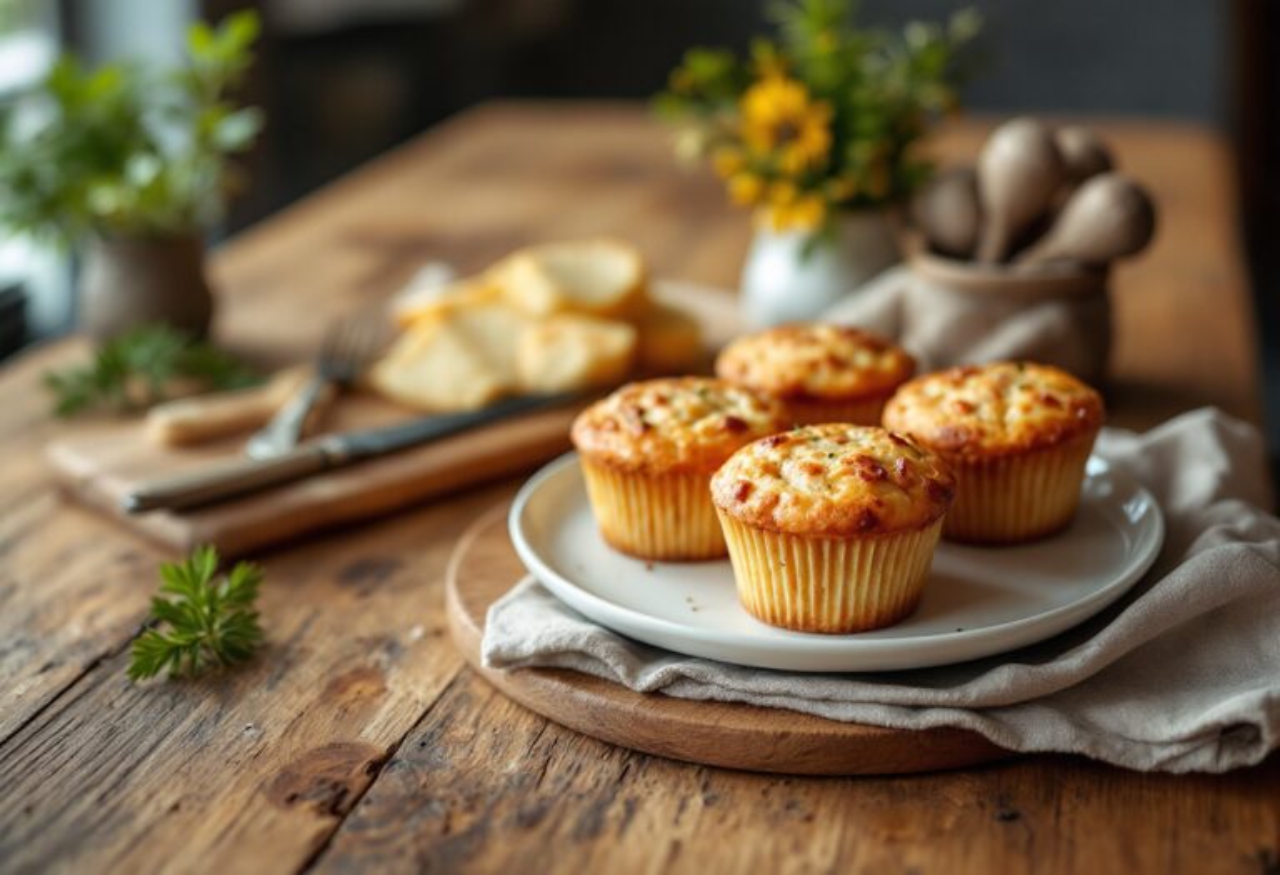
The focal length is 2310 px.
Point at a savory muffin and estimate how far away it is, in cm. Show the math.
Pixel: (832, 525)
Edges: (725, 539), (945, 510)
Apparent size = sqrt((945 - 725)^2 + (539 - 510)^2) = 222 px
True size: about 6.8 cm
Distance from the camera = focal length * true size / apparent size = 2310 * 6.8 / 222 = 70.8 cm
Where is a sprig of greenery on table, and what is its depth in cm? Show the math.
Pixel: (144, 372)
Edges: (47, 387), (244, 364)
Apparent size = sqrt((244 - 47)^2 + (387 - 364)^2) = 198 px
True size: about 8.3 cm
Distance from the camera = focal length * true size / apparent size = 2310 * 8.3 / 198 = 96.8 cm
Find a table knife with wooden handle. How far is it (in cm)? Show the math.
Pixel: (317, 457)
Edges: (120, 504), (580, 394)
Apparent size = sqrt((580 - 120)^2 + (504 - 394)^2) = 473 px
True size: about 17.5 cm
Distance from the camera = focal length * true size / apparent size = 2310 * 17.5 / 473 = 85.5 cm
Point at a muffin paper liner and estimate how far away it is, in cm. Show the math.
Pixel: (829, 577)
Edges: (734, 574), (924, 579)
Apparent size = sqrt((924 - 734)^2 + (579 - 574)^2) = 190 px
True size: about 5.9 cm
Distance from the camera = focal length * true size / apparent size = 2310 * 5.9 / 190 = 71.7 cm
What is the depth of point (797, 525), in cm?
70.7
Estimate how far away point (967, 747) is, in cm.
68.1
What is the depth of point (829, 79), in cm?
97.4
